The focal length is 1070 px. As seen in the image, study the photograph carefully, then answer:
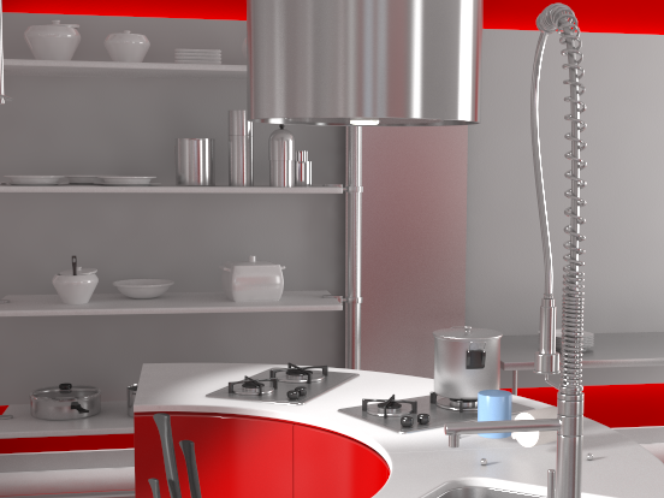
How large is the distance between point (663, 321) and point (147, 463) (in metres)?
3.38

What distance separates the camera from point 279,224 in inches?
203

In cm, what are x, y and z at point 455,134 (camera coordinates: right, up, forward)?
(60, 56, 517)

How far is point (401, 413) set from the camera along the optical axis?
276 centimetres

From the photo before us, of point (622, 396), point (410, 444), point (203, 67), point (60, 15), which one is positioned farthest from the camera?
point (622, 396)

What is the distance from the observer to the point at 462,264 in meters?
5.23

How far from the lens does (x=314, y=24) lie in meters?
2.66

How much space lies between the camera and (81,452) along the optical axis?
5.42 m

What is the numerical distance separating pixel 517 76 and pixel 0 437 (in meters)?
2.92

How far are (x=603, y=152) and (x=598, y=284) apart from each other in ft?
2.22

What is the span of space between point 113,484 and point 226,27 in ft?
7.34

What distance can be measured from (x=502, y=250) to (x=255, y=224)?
124cm

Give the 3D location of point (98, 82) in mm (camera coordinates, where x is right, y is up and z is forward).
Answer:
(-1073, 766, 5009)

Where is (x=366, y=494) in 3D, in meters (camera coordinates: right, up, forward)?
(0.08, -0.60, 2.58)

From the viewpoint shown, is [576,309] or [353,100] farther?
[353,100]

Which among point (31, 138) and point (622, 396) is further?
point (622, 396)

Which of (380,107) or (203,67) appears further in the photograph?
(203,67)

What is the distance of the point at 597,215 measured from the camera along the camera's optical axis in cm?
538

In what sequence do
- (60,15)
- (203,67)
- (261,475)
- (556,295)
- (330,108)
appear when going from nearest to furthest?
(330,108), (261,475), (203,67), (60,15), (556,295)

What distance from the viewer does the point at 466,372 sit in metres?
2.79

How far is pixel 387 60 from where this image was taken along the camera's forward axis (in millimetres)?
2640

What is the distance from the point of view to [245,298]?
4742 millimetres

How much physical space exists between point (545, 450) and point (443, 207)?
284 centimetres
